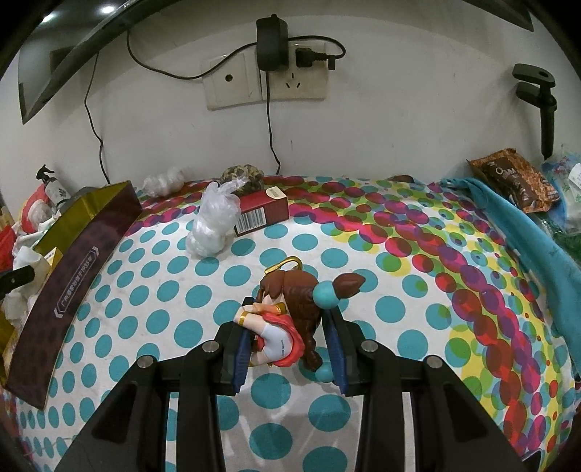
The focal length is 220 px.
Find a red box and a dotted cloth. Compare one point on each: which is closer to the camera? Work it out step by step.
Red box: pixel (263, 208), depth ≈ 22.4 cm
Dotted cloth: pixel (445, 289), depth ≈ 16.0 cm
Depths: 16.0 < 22.4
Closer to the camera: dotted cloth
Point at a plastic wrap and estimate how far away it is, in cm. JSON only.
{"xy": [218, 214], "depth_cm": 18.3}
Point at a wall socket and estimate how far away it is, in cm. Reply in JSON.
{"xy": [295, 82], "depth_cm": 23.4}
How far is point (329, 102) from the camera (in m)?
0.25
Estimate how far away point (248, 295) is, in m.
0.18
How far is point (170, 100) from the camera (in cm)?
26.1
